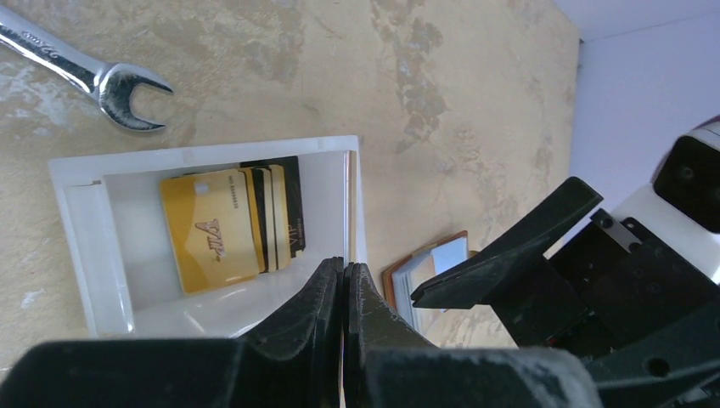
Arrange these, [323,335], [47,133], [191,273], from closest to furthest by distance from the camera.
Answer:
[323,335], [47,133], [191,273]

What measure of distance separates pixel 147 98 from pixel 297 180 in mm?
127

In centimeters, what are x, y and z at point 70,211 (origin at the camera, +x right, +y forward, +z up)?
(-16.2, 19.8, -0.2)

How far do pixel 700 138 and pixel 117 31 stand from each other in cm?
34.1

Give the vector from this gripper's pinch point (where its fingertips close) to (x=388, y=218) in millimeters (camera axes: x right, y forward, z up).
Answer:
(34, 276, 12)

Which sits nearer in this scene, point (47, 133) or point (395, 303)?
point (47, 133)

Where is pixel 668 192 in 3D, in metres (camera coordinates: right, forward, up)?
(0.167, 0.199, 0.008)

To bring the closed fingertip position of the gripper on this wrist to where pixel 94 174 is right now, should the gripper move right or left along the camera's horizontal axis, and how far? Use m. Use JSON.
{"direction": "left", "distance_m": 0.143}

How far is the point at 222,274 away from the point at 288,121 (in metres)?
0.142

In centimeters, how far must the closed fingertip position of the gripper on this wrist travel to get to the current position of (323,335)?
6.9

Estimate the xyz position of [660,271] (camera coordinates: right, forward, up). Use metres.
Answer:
(0.149, 0.182, -0.032)

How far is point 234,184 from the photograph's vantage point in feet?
0.905

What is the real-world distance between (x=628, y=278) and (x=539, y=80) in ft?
1.923

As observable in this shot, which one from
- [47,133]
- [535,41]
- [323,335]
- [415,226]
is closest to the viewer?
[323,335]

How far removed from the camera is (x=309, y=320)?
85 millimetres

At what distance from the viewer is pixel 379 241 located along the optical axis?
417 millimetres

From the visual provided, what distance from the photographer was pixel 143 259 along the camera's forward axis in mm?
252

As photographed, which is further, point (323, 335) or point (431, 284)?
point (431, 284)

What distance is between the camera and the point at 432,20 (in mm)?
450

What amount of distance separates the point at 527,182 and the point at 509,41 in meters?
0.249

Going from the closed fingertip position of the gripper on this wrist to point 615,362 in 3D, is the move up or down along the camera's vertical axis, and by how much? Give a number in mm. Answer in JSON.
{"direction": "down", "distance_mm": 45}

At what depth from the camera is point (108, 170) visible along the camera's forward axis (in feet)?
0.738

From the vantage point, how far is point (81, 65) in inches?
8.63

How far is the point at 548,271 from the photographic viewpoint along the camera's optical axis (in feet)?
0.719

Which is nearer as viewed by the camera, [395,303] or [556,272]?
[556,272]

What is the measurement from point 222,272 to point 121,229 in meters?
0.074

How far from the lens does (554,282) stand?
0.706ft
